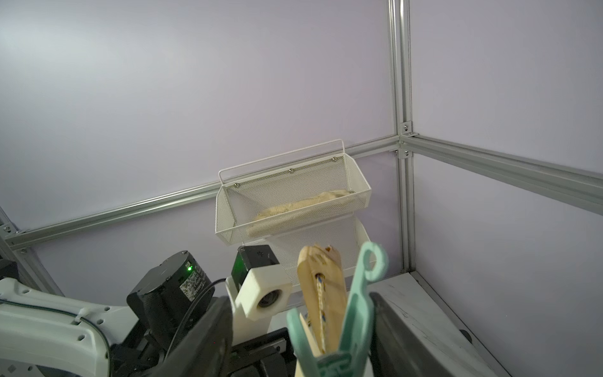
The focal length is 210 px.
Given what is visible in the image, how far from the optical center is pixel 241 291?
167 mm

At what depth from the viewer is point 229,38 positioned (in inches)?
17.88

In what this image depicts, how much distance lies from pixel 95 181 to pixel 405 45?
0.794 meters

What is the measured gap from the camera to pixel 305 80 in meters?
0.503

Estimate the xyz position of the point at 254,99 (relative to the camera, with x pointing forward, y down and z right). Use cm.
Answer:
(50.1, -19.7, -11.0)

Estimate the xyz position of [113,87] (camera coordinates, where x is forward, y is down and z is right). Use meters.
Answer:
(0.453, -0.204, -0.409)

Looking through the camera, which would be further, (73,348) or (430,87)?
(430,87)

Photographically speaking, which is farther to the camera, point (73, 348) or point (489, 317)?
point (489, 317)

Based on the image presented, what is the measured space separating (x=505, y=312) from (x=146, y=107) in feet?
2.722

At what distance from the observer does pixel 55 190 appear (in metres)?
0.504

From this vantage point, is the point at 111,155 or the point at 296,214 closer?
the point at 296,214

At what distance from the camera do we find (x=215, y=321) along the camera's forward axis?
0.080 m

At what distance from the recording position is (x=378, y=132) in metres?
0.568

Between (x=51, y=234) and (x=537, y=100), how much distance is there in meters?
0.981

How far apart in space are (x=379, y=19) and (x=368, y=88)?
0.445 feet

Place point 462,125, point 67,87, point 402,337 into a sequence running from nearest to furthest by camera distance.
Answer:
point 402,337 < point 462,125 < point 67,87

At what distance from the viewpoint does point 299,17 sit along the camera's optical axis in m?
0.460

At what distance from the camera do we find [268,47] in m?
0.471

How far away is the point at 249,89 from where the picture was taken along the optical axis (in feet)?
1.613

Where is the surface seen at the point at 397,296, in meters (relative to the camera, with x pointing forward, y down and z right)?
(0.621, 0.285, 0.272)

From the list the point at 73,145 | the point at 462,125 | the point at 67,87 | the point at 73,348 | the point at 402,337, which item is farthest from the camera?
the point at 73,145

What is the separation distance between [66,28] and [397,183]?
826 millimetres

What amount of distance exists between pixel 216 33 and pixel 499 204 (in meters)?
0.619
